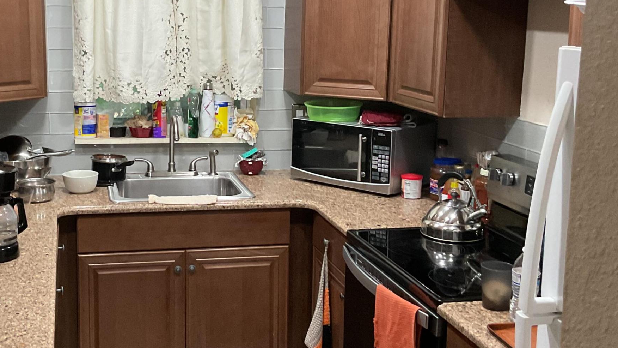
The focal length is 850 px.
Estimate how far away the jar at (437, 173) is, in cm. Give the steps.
Endpoints: (458, 158), (432, 199)
Actual size ~ 20.7 cm
Apparent size = sqrt((458 - 432)**2 + (199 - 158)**2) = 49 px
Depth = focal length * actual size / apparent size = 850 * 20.7 / 49 = 359.1 cm
